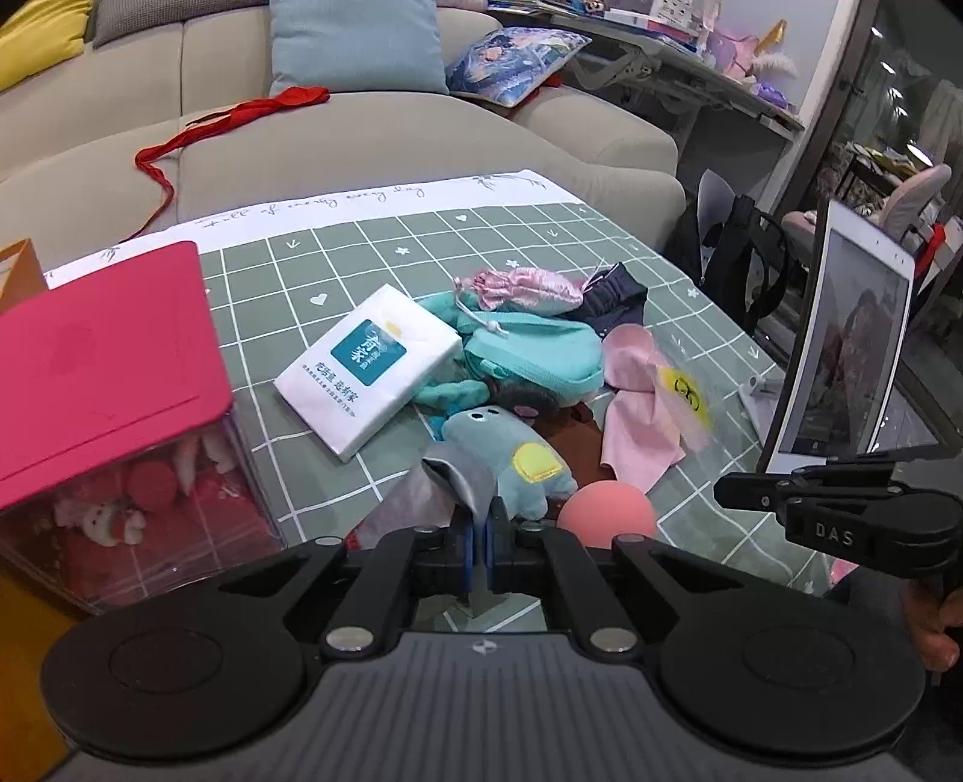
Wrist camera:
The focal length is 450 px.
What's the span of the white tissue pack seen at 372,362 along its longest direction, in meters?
0.098 m.
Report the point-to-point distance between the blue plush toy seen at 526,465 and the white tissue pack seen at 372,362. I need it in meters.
0.106 m.
